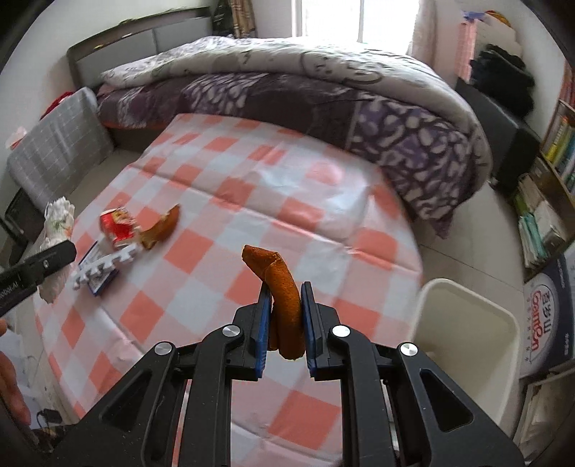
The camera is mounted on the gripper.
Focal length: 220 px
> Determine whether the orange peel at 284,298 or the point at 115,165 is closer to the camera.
The closer one is the orange peel at 284,298.
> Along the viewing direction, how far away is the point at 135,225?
Roughly 11.0 inches.
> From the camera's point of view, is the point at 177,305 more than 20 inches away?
Nope.
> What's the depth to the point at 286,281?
Looks like 4.0 inches.
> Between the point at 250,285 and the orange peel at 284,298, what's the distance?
That's roughly 6.4 inches.
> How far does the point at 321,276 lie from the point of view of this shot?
Its depth is about 10.0 inches.
